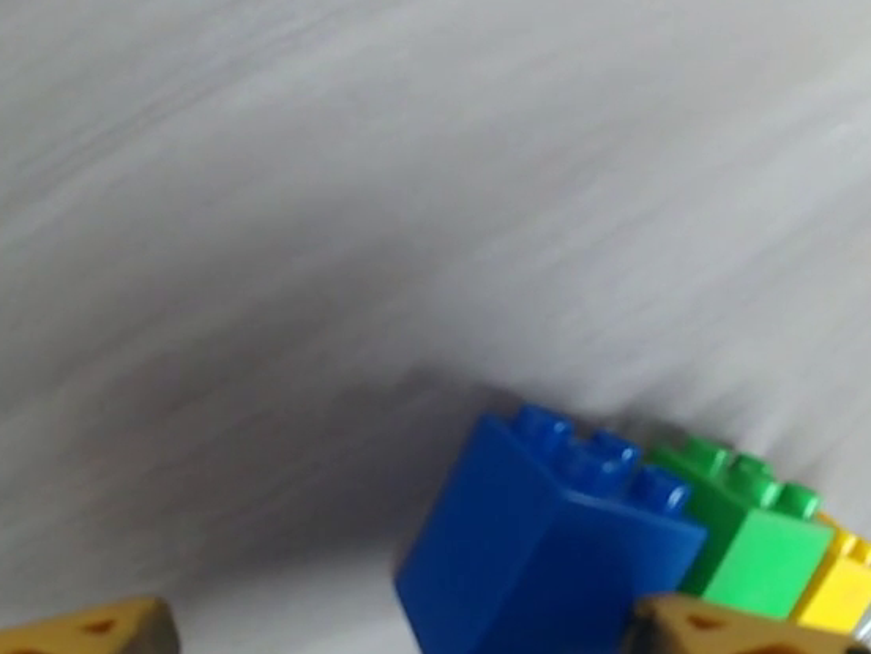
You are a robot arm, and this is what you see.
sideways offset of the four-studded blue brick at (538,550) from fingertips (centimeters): right: 2
